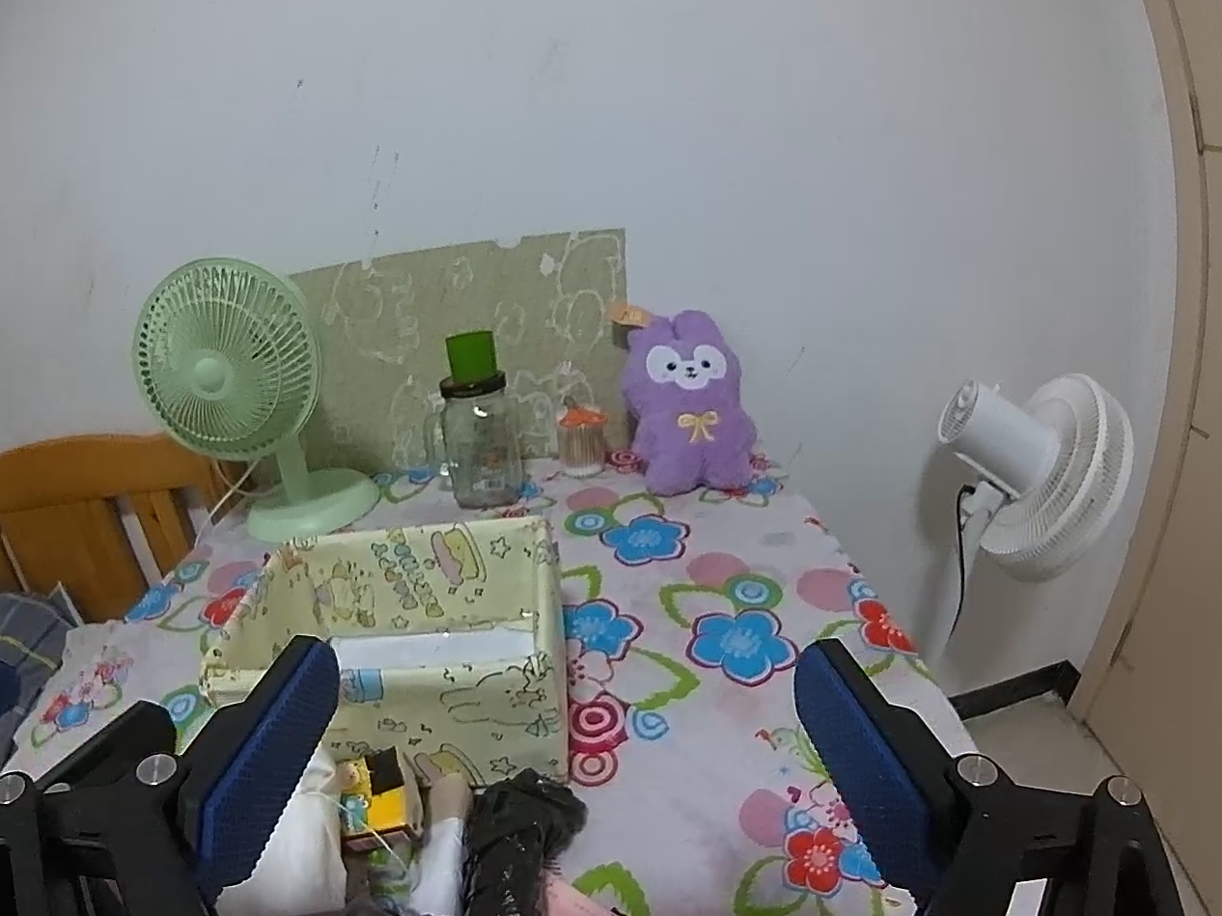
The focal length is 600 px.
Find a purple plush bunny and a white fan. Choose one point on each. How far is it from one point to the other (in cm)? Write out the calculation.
Purple plush bunny: at (691, 402), depth ≈ 62.7 cm
White fan: at (1025, 475), depth ≈ 58.7 cm
Gap across the image ≈ 45.2 cm
Depth gap = 62.7 - 58.7 = 4.0 cm
Distance = √(gap across the image² + depth gap²) = √(45.2² + 4.0²) = 45.4 cm
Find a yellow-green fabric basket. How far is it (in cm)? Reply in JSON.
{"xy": [417, 676], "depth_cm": 26.6}
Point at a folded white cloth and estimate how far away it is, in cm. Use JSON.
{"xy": [287, 864], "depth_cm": 20.3}
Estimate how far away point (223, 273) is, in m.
0.476
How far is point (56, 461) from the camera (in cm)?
74.2
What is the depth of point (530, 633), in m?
0.424
